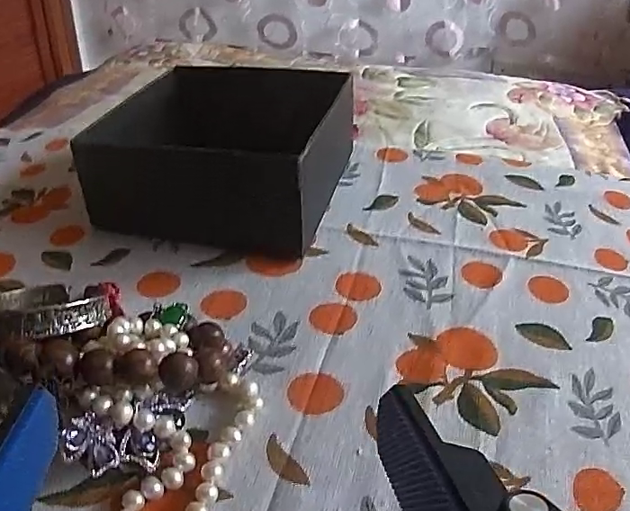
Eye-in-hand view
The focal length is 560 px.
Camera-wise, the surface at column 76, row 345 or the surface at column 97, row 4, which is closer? That's the surface at column 76, row 345.
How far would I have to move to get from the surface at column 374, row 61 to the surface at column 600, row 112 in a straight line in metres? It's about 1.096m.
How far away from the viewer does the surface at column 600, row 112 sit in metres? About 1.178m.
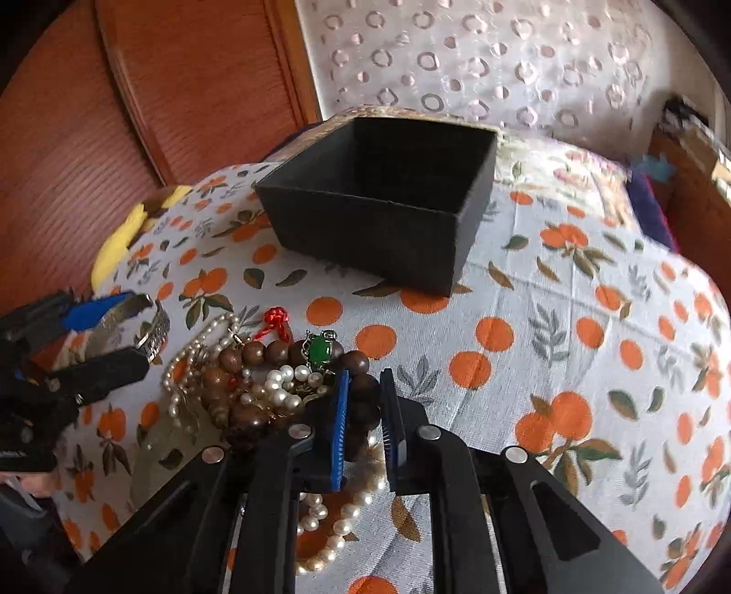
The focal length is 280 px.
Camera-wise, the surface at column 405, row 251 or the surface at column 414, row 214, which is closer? That's the surface at column 414, row 214.
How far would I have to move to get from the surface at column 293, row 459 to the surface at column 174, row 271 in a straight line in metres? It's about 0.229m.
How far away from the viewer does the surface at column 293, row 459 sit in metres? About 0.069m.
